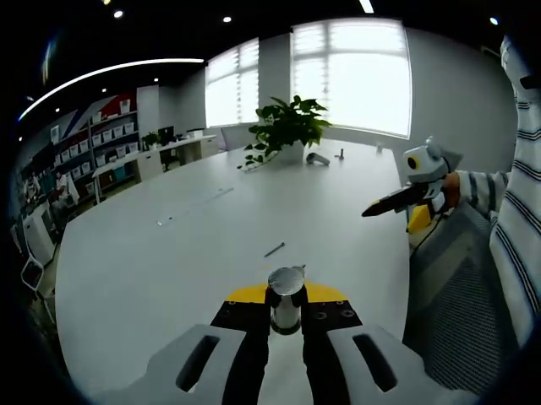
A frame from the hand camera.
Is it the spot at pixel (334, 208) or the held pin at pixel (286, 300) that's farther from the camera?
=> The spot at pixel (334, 208).
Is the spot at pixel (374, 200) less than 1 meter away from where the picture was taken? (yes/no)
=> Yes.
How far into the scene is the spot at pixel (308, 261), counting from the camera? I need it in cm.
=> 31.2 centimeters.
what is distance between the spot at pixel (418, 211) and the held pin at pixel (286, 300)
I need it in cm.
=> 23.8 centimeters.
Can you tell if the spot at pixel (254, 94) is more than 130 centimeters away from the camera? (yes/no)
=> Yes.
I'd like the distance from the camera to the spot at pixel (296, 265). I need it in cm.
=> 30.5 centimeters.
